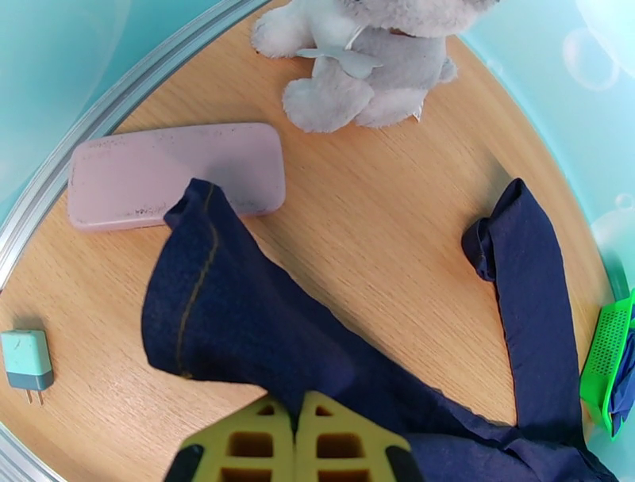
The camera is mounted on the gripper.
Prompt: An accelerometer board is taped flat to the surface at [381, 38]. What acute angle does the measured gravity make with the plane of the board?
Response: 38°

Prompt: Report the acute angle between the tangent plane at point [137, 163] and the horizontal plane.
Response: 2°

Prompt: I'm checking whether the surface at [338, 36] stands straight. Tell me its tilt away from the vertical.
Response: 18°

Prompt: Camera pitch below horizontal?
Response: 69°

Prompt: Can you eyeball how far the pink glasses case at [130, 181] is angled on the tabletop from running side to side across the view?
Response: 8°

